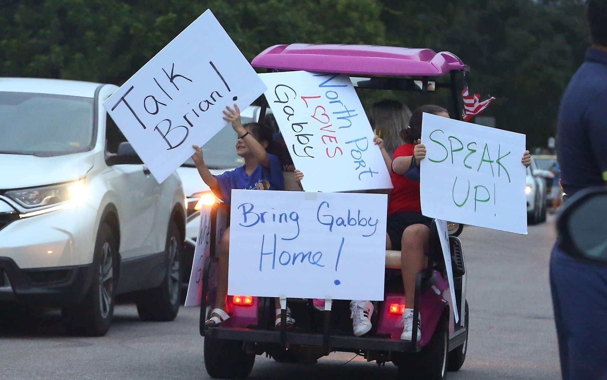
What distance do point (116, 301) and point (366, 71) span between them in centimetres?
1058

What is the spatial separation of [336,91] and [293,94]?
0.34 m

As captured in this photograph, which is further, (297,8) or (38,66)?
(297,8)

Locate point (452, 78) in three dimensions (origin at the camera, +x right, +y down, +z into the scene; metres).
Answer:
(0.96, -0.72, 14.60)

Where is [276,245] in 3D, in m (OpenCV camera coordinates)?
(-0.15, 0.31, 12.42)

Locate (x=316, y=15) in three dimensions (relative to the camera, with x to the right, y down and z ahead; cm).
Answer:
(26, -354, 4606)

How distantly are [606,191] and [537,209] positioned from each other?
188ft

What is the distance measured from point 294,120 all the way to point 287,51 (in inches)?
27.9

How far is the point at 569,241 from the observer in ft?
19.7

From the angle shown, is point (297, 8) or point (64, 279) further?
point (297, 8)

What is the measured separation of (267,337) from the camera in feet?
40.0

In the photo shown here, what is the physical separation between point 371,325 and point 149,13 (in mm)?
25471

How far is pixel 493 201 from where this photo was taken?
12.5m

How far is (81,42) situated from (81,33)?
0.16m

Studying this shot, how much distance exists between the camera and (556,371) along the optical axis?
15422mm

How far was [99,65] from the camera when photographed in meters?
35.6

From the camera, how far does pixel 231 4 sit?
38937mm

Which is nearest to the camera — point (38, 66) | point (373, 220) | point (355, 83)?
point (373, 220)

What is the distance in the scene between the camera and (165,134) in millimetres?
12820

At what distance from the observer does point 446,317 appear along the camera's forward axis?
1281 cm

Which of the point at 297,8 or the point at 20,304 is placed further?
the point at 297,8

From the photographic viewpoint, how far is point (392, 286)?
41.5 ft

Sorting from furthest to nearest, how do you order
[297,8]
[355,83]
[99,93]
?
[297,8], [99,93], [355,83]
